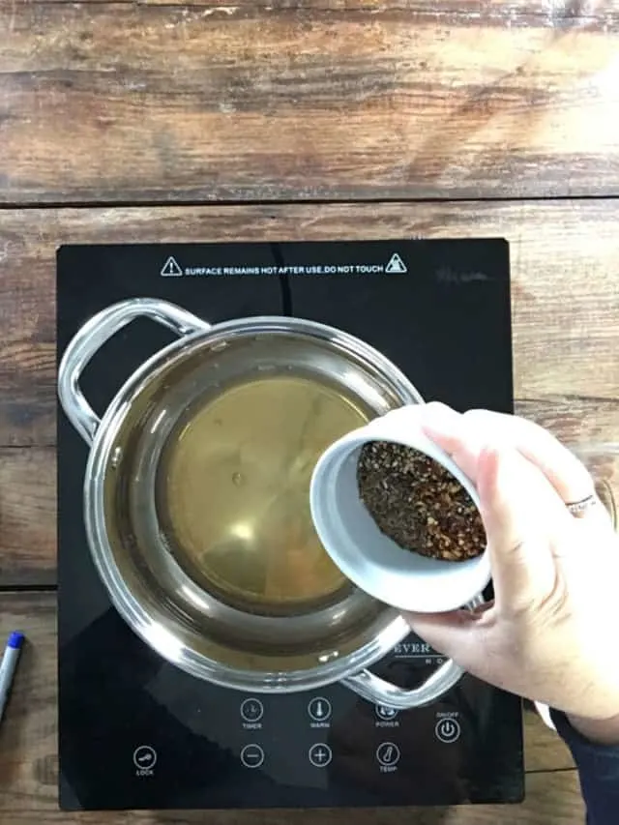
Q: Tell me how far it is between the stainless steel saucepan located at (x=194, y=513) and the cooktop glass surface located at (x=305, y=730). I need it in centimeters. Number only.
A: 13.9
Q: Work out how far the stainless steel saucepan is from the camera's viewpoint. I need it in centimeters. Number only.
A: 92.5
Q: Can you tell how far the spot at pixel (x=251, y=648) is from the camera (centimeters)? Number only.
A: 92.9
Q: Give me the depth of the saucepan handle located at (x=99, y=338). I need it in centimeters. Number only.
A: 90.2
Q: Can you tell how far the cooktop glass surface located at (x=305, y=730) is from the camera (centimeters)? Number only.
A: 89.4
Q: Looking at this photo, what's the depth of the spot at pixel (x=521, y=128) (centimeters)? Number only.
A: 92.6
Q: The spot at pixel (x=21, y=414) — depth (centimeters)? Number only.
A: 90.8
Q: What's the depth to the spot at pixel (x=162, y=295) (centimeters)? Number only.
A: 90.5
